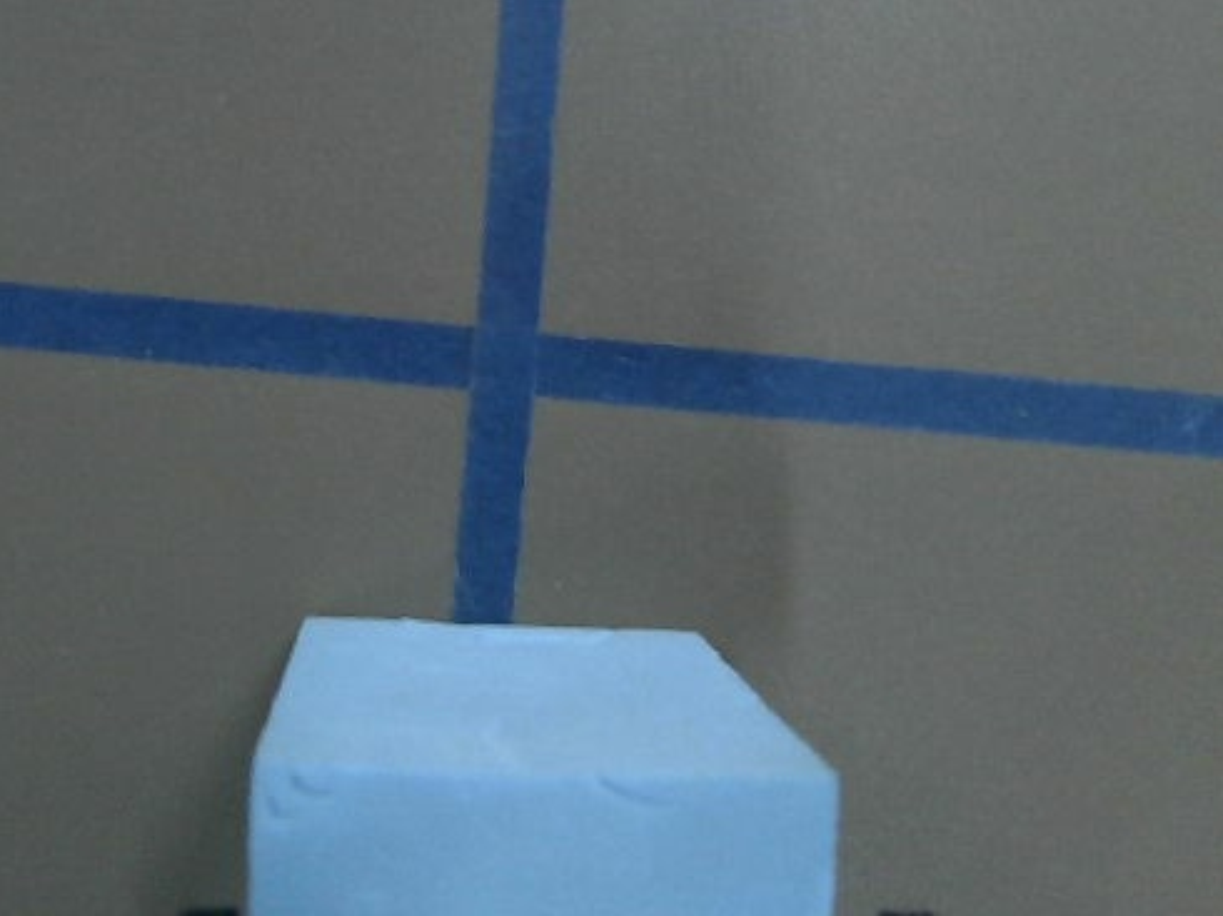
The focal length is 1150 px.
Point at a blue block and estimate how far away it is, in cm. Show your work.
Location: (450, 767)
Edge pixels: (255, 767), (827, 767)
Apparent size = 827 − 255 = 572 px
Physical size ≈ 6.0 cm
Depth = focal length × physical size ÷ apparent size = 1150 × 6.0 ÷ 572 = 12.1 cm
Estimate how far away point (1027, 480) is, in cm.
18.0
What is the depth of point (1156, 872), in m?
0.179
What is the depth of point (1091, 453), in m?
0.181
